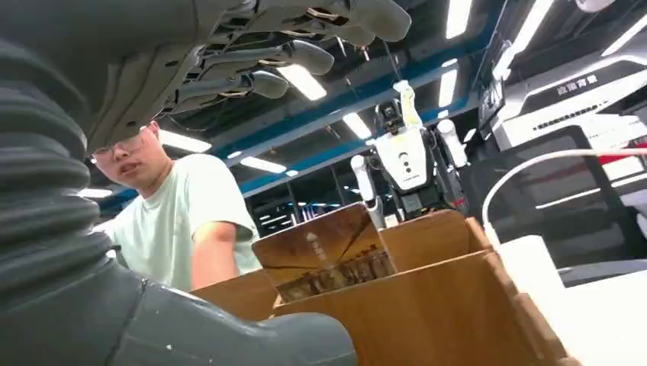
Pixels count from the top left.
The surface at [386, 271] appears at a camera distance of 0.138 m.
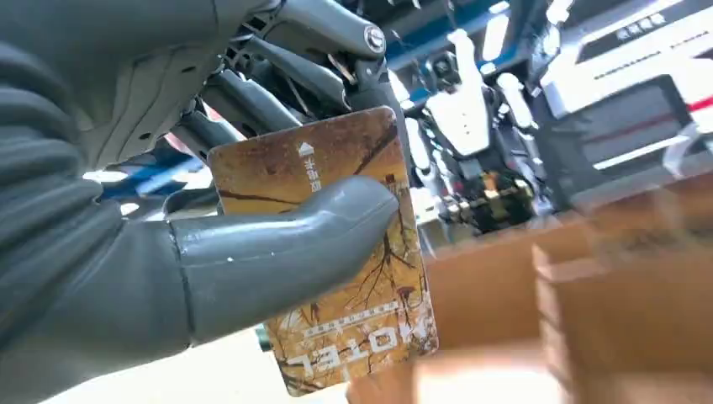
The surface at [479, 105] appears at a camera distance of 2.180 m.
